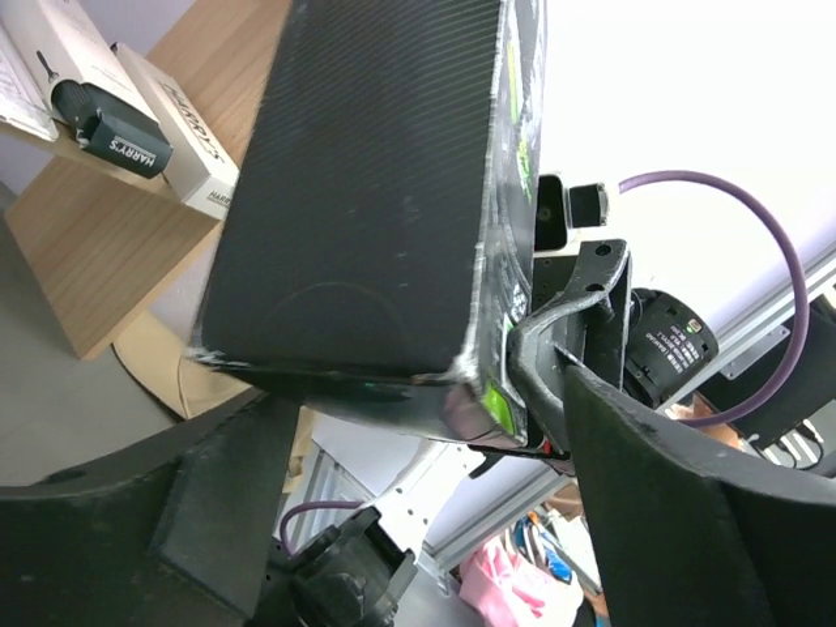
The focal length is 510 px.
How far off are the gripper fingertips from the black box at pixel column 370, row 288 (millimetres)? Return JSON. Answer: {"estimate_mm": 64}
